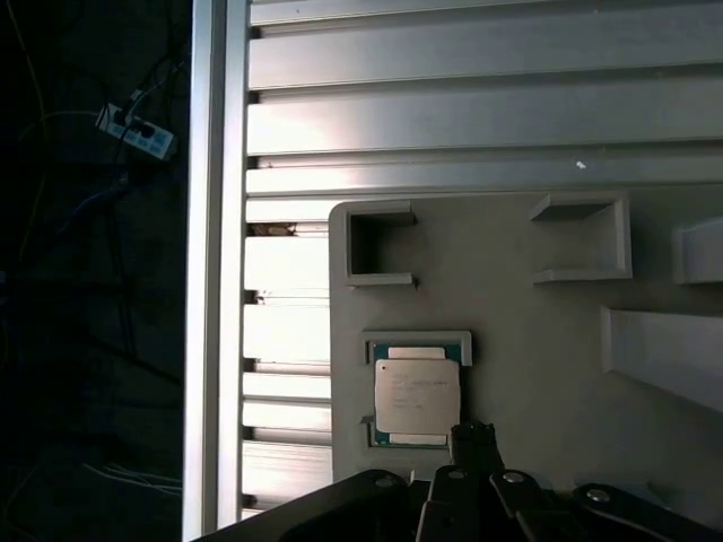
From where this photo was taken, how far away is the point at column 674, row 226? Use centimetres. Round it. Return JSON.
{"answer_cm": 21}
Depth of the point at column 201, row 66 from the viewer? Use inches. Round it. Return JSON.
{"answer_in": 11}
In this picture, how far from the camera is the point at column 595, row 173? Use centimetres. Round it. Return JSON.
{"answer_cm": 23}
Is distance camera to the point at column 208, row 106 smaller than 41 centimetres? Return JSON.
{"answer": true}
